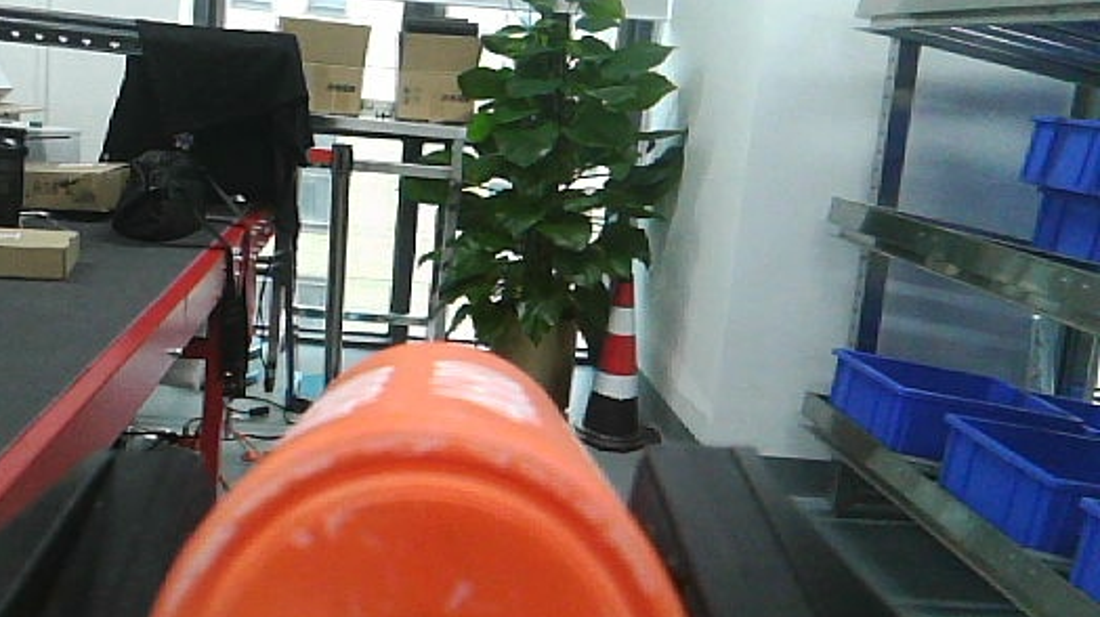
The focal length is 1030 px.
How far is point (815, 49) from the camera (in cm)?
307.2
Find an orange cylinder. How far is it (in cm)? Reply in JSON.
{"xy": [425, 586], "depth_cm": 8.1}
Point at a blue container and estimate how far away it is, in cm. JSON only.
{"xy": [1027, 477], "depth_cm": 224.6}
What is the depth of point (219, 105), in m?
2.630
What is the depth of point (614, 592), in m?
0.080
